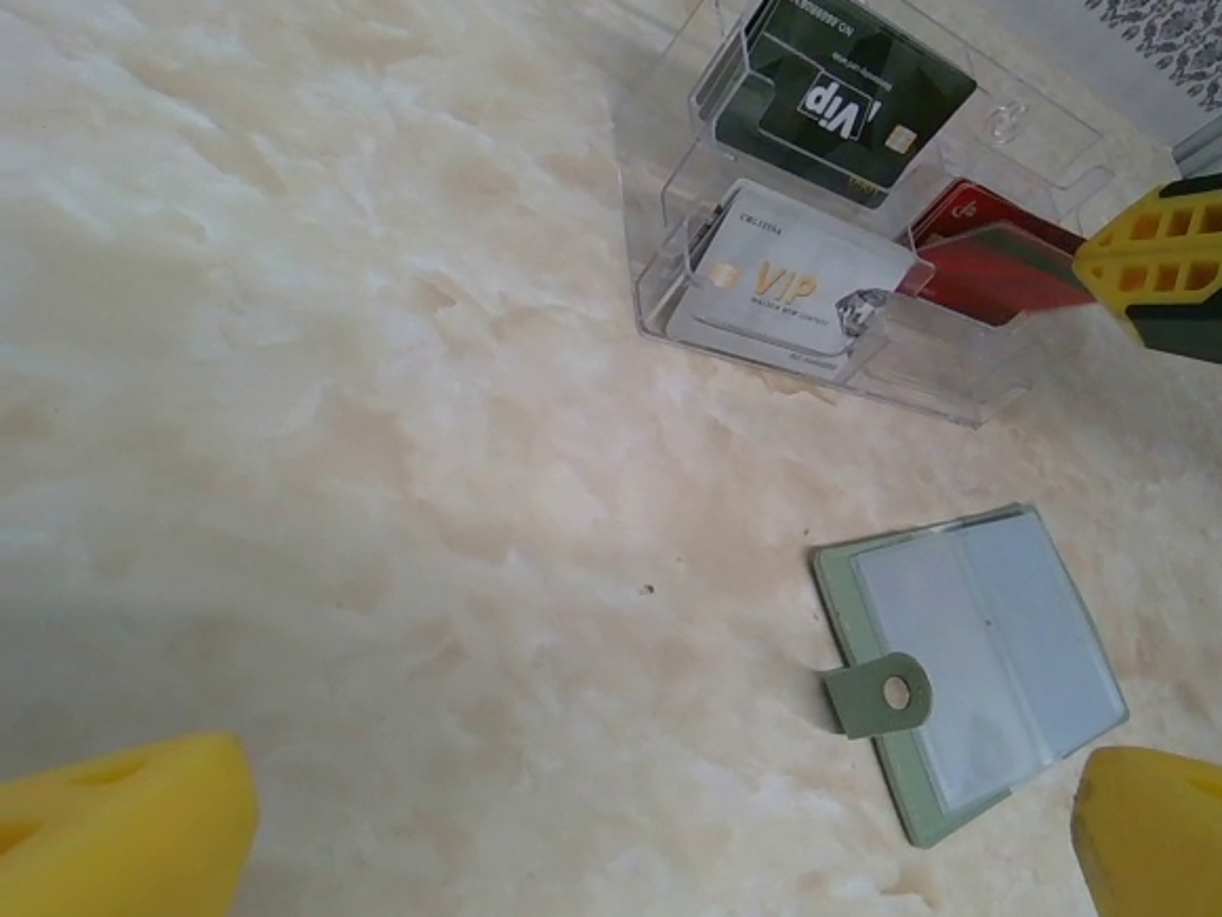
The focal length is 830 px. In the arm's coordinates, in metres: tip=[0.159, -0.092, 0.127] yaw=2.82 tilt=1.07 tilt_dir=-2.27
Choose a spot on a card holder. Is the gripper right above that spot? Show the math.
Card holder: at (979, 661)
Going straight down, the gripper lands at: (356, 849)
Offset right in the picture ~ 0.219 m
Offset up in the picture ~ 0.078 m
Picture right, in the arm's axes = (cos(yaw), sin(yaw)) = (cos(2.82), sin(2.82)) = (-0.949, 0.316)
Picture up, in the arm's axes = (-sin(yaw), cos(yaw)) = (-0.316, -0.949)
Move = offset right * picture right + offset up * picture up = 0.219 * (-0.949, 0.316) + 0.078 * (-0.316, -0.949) = (-0.232, -0.005) m
New position = tip + move = (0.159, -0.092) + (-0.232, -0.005) = (-0.073, -0.097) m
Length of the move = sqrt((-0.232)**2 + (-0.005)**2) = 0.232 m
Lined up (within 0.02 m)? 0.232 >= 0.02, so no
